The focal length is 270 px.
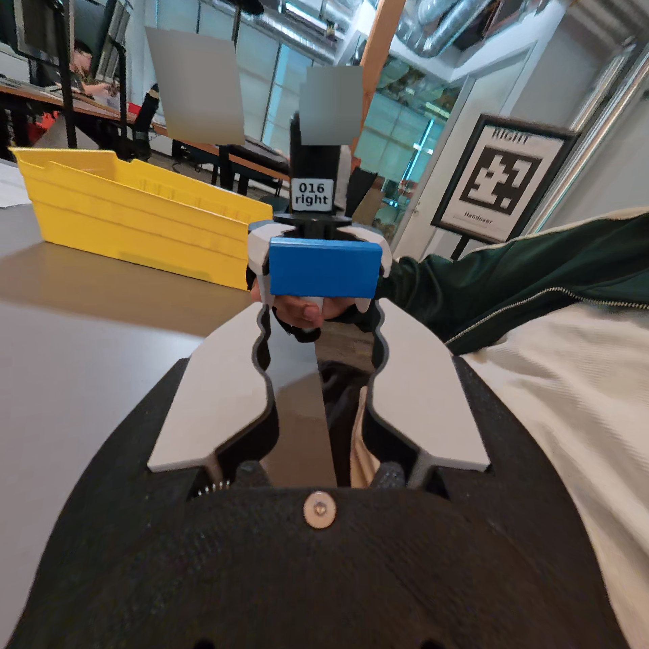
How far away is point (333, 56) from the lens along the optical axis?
460.1cm

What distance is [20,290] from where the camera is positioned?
0.27m

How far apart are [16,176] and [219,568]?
765 millimetres

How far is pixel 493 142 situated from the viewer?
76.4 centimetres

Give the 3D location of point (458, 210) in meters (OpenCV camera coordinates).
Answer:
(0.417, -0.354, 0.845)

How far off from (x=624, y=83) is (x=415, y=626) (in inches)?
136.12

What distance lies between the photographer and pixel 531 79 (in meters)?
2.26

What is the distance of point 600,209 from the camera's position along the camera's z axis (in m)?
2.08

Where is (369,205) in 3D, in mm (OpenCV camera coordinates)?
(708, -1874, 4270)

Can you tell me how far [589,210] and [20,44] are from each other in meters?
3.27

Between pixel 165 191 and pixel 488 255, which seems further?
pixel 165 191

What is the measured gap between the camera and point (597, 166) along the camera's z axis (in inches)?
85.63

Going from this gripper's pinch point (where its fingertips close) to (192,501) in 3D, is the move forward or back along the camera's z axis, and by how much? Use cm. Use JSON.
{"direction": "back", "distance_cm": 9.3}

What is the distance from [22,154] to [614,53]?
12.072ft

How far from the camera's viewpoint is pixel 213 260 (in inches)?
15.26

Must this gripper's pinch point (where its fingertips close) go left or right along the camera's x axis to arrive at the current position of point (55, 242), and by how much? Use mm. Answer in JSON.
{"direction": "left", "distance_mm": 346}

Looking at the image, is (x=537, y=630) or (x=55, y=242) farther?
(x=55, y=242)

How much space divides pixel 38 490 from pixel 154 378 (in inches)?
3.80

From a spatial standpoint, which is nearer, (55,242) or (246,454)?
(246,454)

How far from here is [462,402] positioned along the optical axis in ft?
0.25

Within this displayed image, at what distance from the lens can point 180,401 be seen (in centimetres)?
7.6

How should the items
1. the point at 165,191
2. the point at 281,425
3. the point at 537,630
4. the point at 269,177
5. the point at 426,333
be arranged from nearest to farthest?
the point at 537,630 → the point at 426,333 → the point at 281,425 → the point at 165,191 → the point at 269,177

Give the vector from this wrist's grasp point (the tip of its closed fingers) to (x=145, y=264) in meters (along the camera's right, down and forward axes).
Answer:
(-0.250, -0.074, 0.238)

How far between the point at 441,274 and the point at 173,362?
0.39m

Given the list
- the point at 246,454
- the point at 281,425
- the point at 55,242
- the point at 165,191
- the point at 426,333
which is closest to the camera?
the point at 246,454

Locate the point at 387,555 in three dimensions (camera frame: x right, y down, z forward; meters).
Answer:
(0.010, 0.038, 0.044)

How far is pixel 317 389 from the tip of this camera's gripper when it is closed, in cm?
16.4
